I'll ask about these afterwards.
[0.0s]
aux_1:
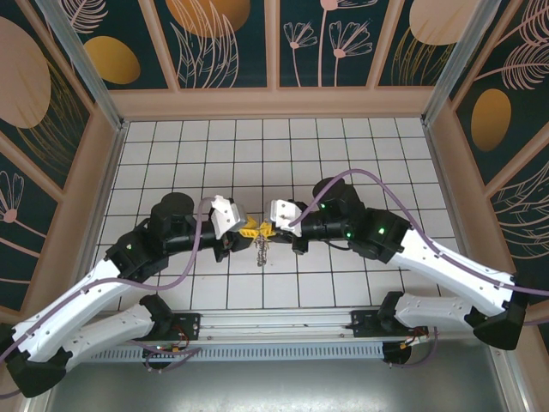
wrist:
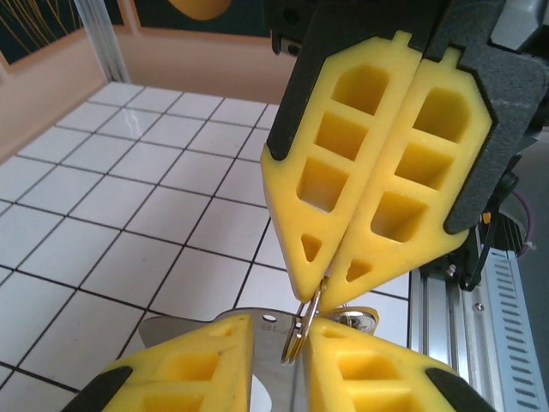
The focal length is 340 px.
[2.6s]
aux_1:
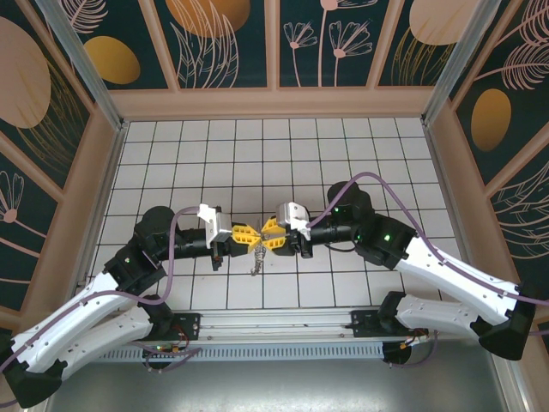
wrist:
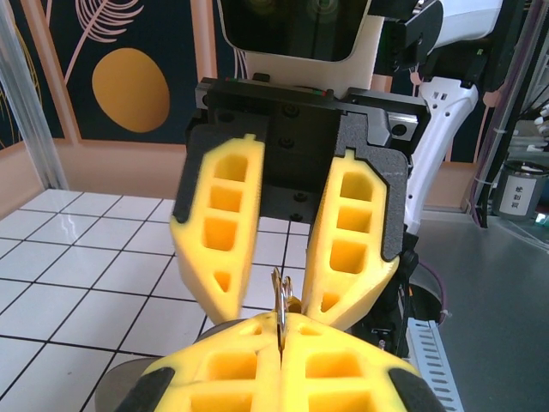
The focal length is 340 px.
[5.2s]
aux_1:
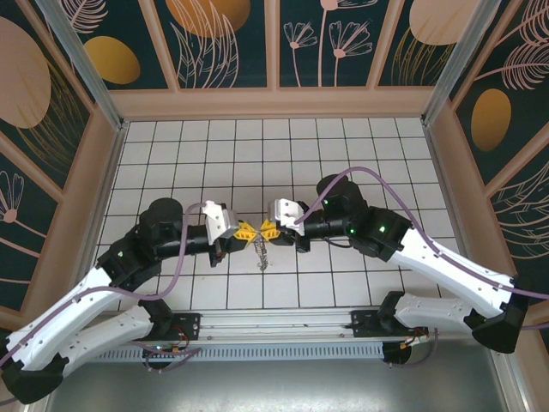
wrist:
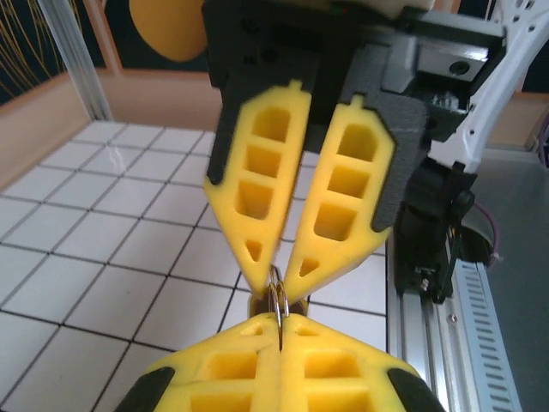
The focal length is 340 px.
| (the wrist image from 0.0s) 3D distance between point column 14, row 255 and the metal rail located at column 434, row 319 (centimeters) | 55.0 |
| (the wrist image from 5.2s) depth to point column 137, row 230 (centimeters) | 55.0 |
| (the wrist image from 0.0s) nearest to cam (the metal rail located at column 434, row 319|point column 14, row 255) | metal rail located at column 434, row 319 |
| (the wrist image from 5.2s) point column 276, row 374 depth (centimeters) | 6.3 |
